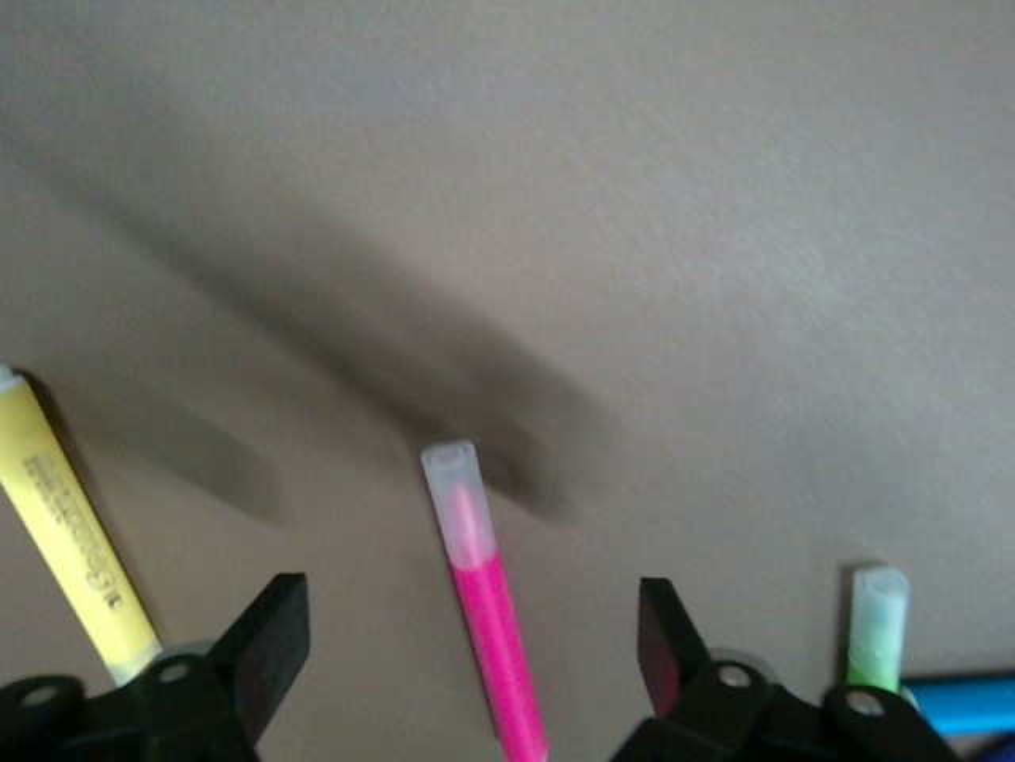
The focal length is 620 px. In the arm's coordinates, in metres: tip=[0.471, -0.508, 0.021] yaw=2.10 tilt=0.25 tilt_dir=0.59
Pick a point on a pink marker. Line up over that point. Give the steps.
Pink marker: at (484, 611)
Spot straight below the gripper: (476, 579)
Offset right in the image: about 0.002 m
Offset up in the image: about -0.013 m
Image right, in the arm's axes = (cos(yaw), sin(yaw)) = (cos(2.10), sin(2.10)) = (-0.505, 0.863)
Image up, in the arm's axes = (-sin(yaw), cos(yaw)) = (-0.863, -0.505)
Move = offset right * image right + offset up * image up = 0.002 * (-0.505, 0.863) + (-0.013) * (-0.863, -0.505) = (0.010, 0.008) m
Goal = tip + move = (0.471, -0.508) + (0.010, 0.008) = (0.481, -0.500) m
Length of the move = sqrt(0.010^2 + 0.008^2) = 0.013 m
Already lined up (within 0.02 m)? 0.013 < 0.02, so yes
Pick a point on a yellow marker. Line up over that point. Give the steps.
Yellow marker: at (72, 540)
Spot straight below the gripper: (476, 579)
Offset right in the image: about -0.115 m
Offset up in the image: about 0.017 m
Image right, in the arm's axes = (cos(yaw), sin(yaw)) = (cos(2.10), sin(2.10)) = (-0.505, 0.863)
Image up, in the arm's axes = (-sin(yaw), cos(yaw)) = (-0.863, -0.505)
Move = offset right * image right + offset up * image up = -0.115 * (-0.505, 0.863) + 0.017 * (-0.863, -0.505) = (0.043, -0.108) m
Goal = tip + move = (0.471, -0.508) + (0.043, -0.108) = (0.514, -0.616) m
Length of the move = sqrt(0.043^2 + (-0.108)^2) = 0.116 m
Already lined up (within 0.02 m)? 0.116 >= 0.02, so no
